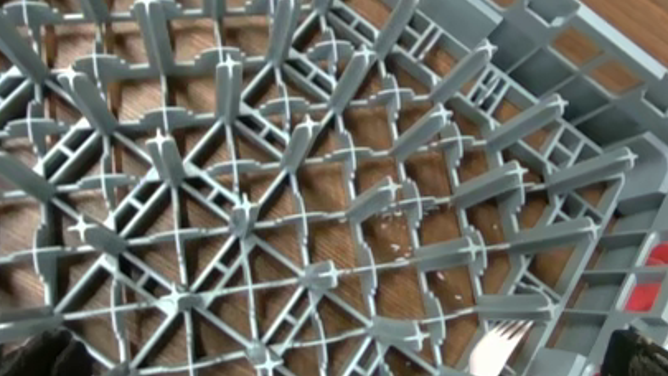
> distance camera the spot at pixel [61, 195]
32.1 cm
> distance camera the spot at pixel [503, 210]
37.7 cm
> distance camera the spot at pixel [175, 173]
31.3 cm
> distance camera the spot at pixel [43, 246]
30.9 cm
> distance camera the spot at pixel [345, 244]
35.5 cm
